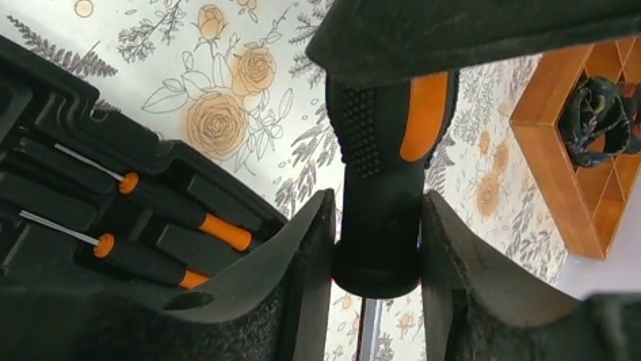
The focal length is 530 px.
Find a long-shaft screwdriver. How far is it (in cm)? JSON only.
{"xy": [140, 261], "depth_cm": 25.1}
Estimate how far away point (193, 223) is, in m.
0.27
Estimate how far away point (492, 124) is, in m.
0.52
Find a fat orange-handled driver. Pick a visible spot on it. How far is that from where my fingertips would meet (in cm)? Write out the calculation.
Where the fingertips would meet: pixel (376, 204), depth ≈ 14.9 cm
Fat orange-handled driver: pixel (179, 209), depth ≈ 26.3 cm
Ahead = object depth - fingertip depth = 26.3 - 14.9 = 11.4 cm
Right of the fingertips ≈ -9.8 cm
Down from the fingertips ≈ 1.7 cm
Straight-line distance = sqrt(ahead^2 + right^2 + down^2) = sqrt(11.4^2 + (-9.8)^2 + 1.7^2) = 15.1 cm
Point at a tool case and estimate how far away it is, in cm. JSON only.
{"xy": [11, 105], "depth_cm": 21.4}
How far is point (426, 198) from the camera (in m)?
0.13
